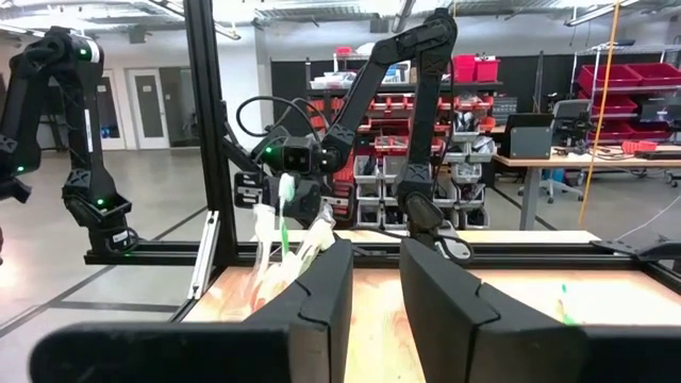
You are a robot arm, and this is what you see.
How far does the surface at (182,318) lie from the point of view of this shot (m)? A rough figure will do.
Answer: about 0.49 m
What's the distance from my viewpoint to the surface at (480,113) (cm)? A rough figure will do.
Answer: about 210 cm
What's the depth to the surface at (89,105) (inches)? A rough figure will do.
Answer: about 23 in
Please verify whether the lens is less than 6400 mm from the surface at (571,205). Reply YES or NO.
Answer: YES
